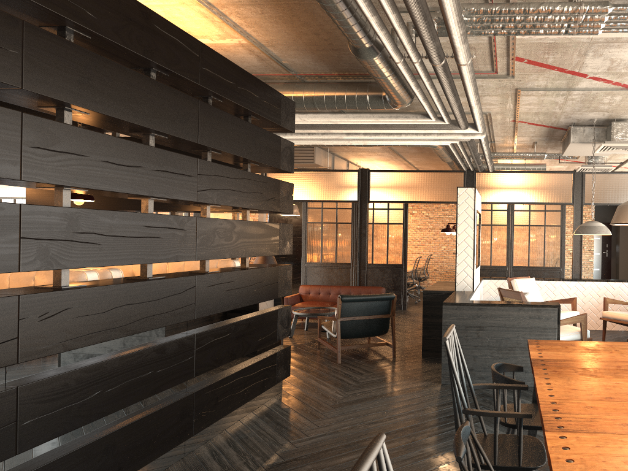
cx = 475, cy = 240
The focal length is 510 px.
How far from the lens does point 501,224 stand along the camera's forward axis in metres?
10.3

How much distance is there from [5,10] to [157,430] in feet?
7.51

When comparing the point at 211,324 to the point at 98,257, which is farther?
the point at 211,324

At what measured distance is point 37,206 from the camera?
222 cm

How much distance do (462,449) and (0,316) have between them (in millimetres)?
1951

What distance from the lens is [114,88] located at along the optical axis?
2649mm

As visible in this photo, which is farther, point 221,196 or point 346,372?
point 346,372

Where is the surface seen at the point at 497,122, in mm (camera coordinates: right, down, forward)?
(300, -1645, 7131)

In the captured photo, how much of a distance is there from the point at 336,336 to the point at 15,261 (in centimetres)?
414

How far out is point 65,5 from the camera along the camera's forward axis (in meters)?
2.35

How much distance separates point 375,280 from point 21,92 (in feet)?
27.7

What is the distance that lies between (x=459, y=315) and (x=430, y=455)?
184 centimetres

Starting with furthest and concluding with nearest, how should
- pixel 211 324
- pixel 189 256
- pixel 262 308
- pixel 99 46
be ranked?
pixel 262 308 > pixel 211 324 > pixel 189 256 > pixel 99 46

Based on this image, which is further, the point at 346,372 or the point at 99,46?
the point at 346,372

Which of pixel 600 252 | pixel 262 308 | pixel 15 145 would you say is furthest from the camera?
pixel 600 252

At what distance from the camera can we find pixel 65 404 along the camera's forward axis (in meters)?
2.39

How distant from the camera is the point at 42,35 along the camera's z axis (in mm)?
2232

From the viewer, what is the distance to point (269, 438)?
12.1 ft

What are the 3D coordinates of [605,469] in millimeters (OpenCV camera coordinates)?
(386, 676, 1508)

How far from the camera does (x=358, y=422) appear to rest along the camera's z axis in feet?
13.3

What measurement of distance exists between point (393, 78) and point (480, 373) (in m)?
2.92

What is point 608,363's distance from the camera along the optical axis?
2.82 metres

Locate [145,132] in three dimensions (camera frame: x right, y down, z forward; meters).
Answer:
(-1.96, -0.64, 3.01)
